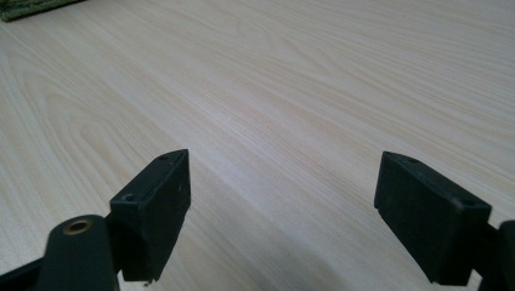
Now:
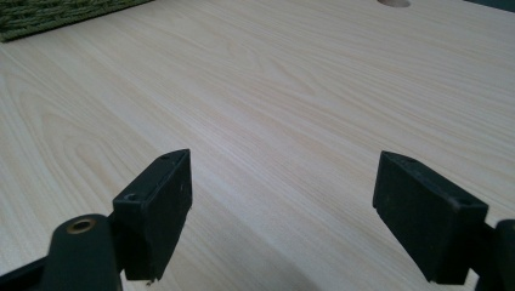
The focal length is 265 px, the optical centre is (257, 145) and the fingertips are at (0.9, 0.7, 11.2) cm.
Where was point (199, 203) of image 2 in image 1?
[208, 187]
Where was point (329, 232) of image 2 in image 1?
[346, 218]
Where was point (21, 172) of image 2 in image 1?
[25, 153]
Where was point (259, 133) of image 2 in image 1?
[271, 115]
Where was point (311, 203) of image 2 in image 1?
[327, 188]
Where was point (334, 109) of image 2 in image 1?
[350, 90]
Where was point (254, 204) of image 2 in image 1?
[266, 188]
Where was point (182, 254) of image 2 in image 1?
[191, 239]
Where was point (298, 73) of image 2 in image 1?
[311, 52]
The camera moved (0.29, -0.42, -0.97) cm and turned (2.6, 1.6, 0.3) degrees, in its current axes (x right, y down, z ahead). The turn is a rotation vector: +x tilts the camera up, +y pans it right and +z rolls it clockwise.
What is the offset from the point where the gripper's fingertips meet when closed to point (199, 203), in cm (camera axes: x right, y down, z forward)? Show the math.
Same point in image 1: (208, 187)
Lens distortion: small
Corrected for the turn = (208, 187) rotated by (-2.6, -1.6, -0.3) degrees = (200, 200)
Disparity in y = 200 - 203 = -3 px, too small to triangulate
Depth ≈ 16.1 cm
Right of the camera = (x - centre x) * depth / focal length = (199 - 257) * 16.1 / 265 = -3.5 cm
Down from the camera = (y - centre y) * depth / focal length = (203 - 145) * 16.1 / 265 = 3.5 cm
Offset = (right, down, depth) - fingertips = (-3.5, 3.5, 16.1) - (0.9, 0.7, 11.2) = (-4.4, 2.8, 4.9) cm
If I closed now, would that point be between the fingertips? no
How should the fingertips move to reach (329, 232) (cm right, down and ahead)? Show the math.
Same point in image 1: (346, 218)
Lens distortion: small
Corrected for the turn = (346, 218) rotated by (-2.6, -1.6, -0.3) degrees = (339, 230)
Disparity in x = 339 - 329 = 10 px
Pixels from centre = 339 - 257 = 82 px
Depth = (focal length * move right - pixels from centre * move ahead) / disparity = (265 * 0.29 - 82 * (-0.97)) / 10 = (76.85 - (-79.54)) / 10 = 156.39 / 10 = 15.6 cm
Right of the camera = (x - centre x) * depth / focal length = (329 - 257) * 15.6 / 265 = 4.2 cm
Down from the camera = (y - centre y) * depth / focal length = (232 - 145) * 15.6 / 265 = 5.1 cm
Offset = (right, down, depth) - fingertips = (4.2, 5.1, 15.6) - (0.9, 0.7, 11.2) = (3.3, 4.4, 4.4) cm
If I closed now, would that point be between the fingertips? no
